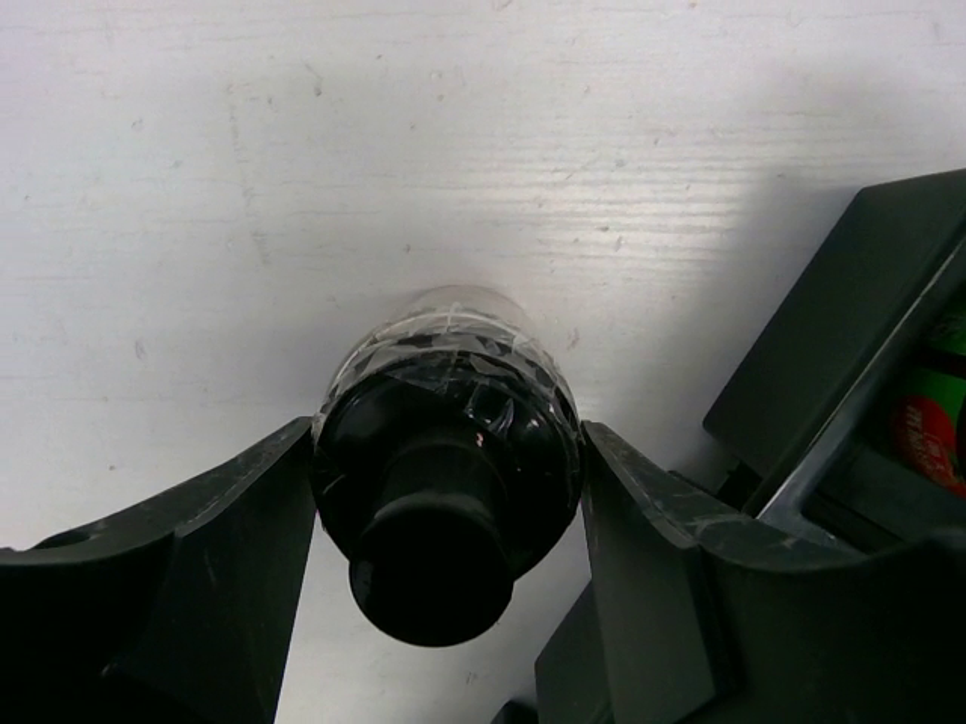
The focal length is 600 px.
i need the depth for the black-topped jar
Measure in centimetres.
10.0
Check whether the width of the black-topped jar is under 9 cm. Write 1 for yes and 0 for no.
1
